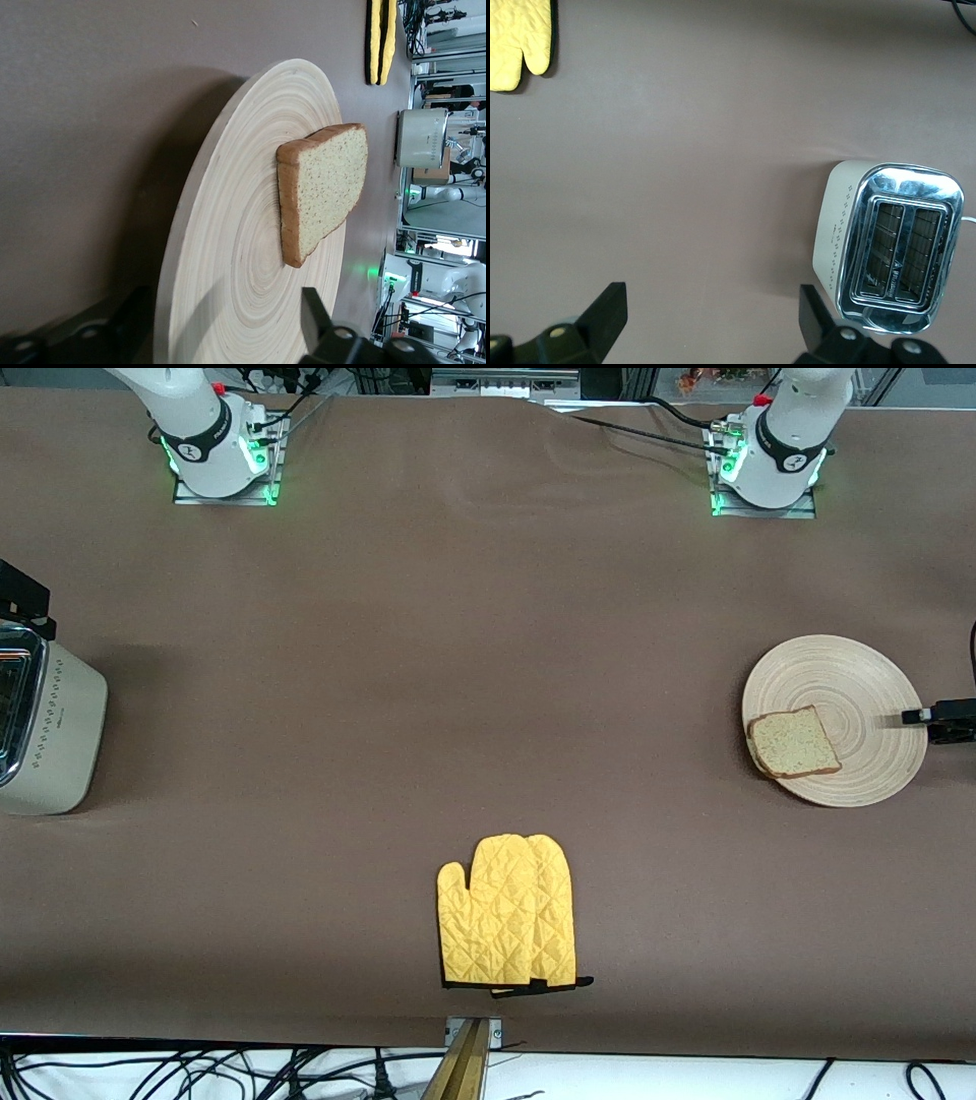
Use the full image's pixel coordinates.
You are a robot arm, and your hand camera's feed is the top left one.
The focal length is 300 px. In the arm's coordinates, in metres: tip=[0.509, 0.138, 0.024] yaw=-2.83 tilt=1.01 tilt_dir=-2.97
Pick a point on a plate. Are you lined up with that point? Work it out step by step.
Plate: pixel (243, 251)
Where the gripper would land if it went straight down: (211, 290)
Gap right in the image ≈ 0.049 m
Gap up in the image ≈ 0.004 m
Image right, in the arm's axes = (cos(yaw), sin(yaw)) = (cos(-2.83), sin(-2.83)) = (-0.952, -0.307)
Image up, in the arm's axes = (-sin(yaw), cos(yaw)) = (0.307, -0.952)
Move = gap right × image right + gap up × image up = 0.049 × (-0.952, -0.307) + 0.004 × (0.307, -0.952) = (-0.045, -0.019) m
New position = tip + move = (0.509, 0.138) + (-0.045, -0.019) = (0.464, 0.119) m
Length of the move = √((-0.045)² + (-0.019)²) = 0.049 m
Lined up (within 0.02 m)? 0.049 ≥ 0.02, so no
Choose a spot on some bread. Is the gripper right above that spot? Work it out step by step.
Bread: pixel (327, 183)
Where the gripper would land if it went straight down: (211, 290)
Gap right in the image ≈ 0.152 m
Gap up in the image ≈ 0.038 m
Image right, in the arm's axes = (cos(yaw), sin(yaw)) = (cos(-2.83), sin(-2.83)) = (-0.952, -0.307)
Image up, in the arm's axes = (-sin(yaw), cos(yaw)) = (0.307, -0.952)
Move = gap right × image right + gap up × image up = 0.152 × (-0.952, -0.307) + 0.038 × (0.307, -0.952) = (-0.133, -0.083) m
New position = tip + move = (0.509, 0.138) + (-0.133, -0.083) = (0.376, 0.055) m
Length of the move = √((-0.133)² + (-0.083)²) = 0.157 m
Lined up (within 0.02 m)? 0.157 ≥ 0.02, so no
